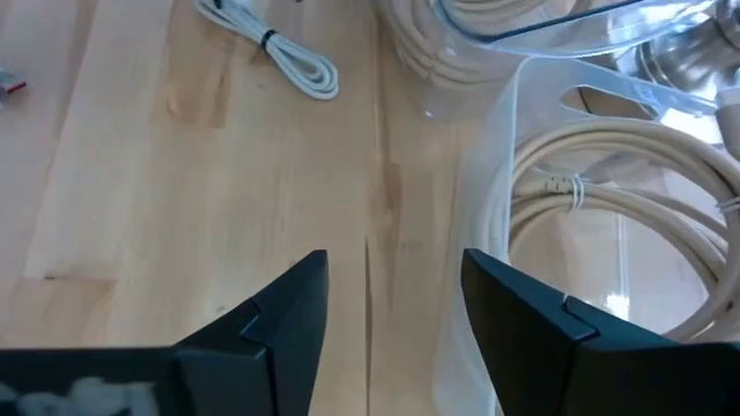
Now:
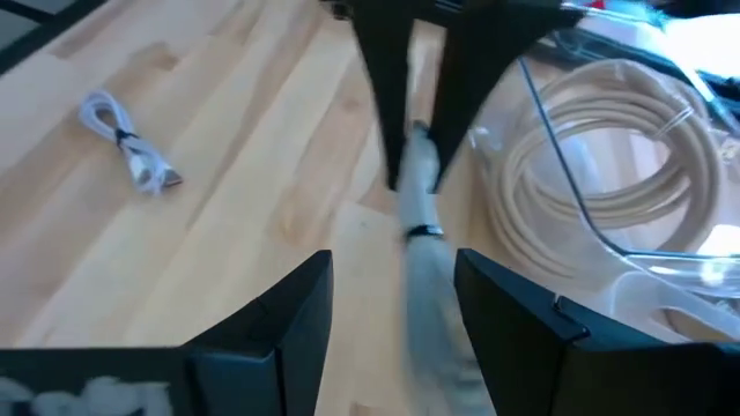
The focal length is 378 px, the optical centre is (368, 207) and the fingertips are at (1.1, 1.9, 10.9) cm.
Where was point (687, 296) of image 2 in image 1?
[590, 67]
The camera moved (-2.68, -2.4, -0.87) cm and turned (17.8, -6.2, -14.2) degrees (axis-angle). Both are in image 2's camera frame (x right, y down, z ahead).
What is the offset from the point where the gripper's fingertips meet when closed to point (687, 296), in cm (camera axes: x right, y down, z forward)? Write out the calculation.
Match in image 1: (590, 67)
Lens distortion: small
With the camera's turn undone = (590, 67) rotated by (-17.8, 6.2, 14.2) degrees = (652, 248)
Parallax in y = 248 - 296 = -48 px
Pixels from centre = 248 - 207 = 41 px
Depth = (focal length × move down - pixels from centre × move ahead) / parallax = (378 × (-2.4) - 41 × (-0.87)) / (-48) = (-907.2 - (-35.67)) / (-48) = -871.53 / (-48) = 18.2 cm
Right of the camera ≈ 15.6 cm
Down from the camera ≈ 4.3 cm
Offset = (right, down, depth) - fingertips = (15.6, 4.3, 18.2) - (1.1, 1.9, 10.9) = (14.5, 2.4, 7.3) cm
Between the fingers? no
